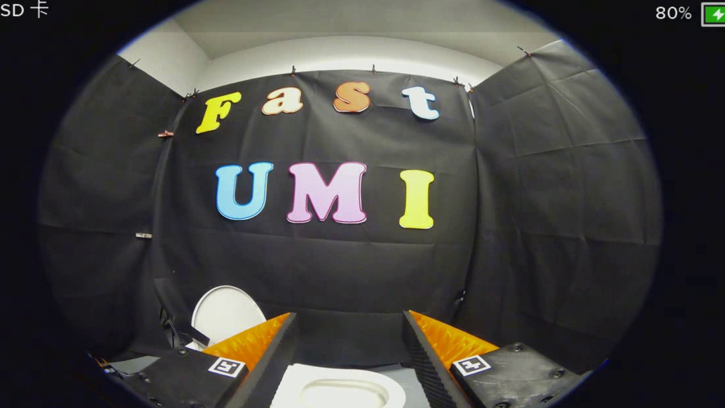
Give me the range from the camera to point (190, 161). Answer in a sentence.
Seen from the camera, point (190, 161) lies at a depth of 924 mm.

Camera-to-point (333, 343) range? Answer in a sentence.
The range from the camera to point (333, 343) is 894 mm.

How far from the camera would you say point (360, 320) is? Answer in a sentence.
The estimated depth of point (360, 320) from the camera is 913 mm.

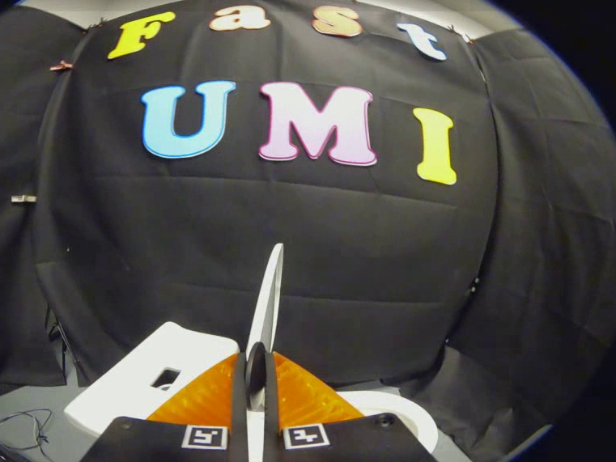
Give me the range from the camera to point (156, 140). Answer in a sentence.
Seen from the camera, point (156, 140) lies at a depth of 730 mm.

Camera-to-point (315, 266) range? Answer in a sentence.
The range from the camera to point (315, 266) is 871 mm.

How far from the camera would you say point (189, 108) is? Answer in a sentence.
The estimated depth of point (189, 108) from the camera is 724 mm.

